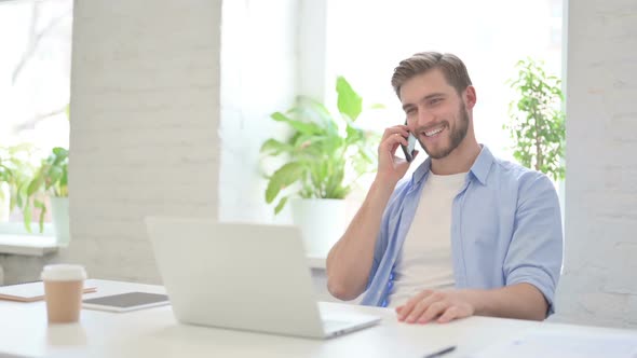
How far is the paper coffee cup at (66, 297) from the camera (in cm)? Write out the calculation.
Edge pixels: (63, 263), (63, 323)
Actual span: about 11.2 cm
Span in the image = 323 - 263 = 60 px
Focal length: about 800 px
Depth = focal length * actual span / span in the image = 800 * 11.2 / 60 = 149.3 cm
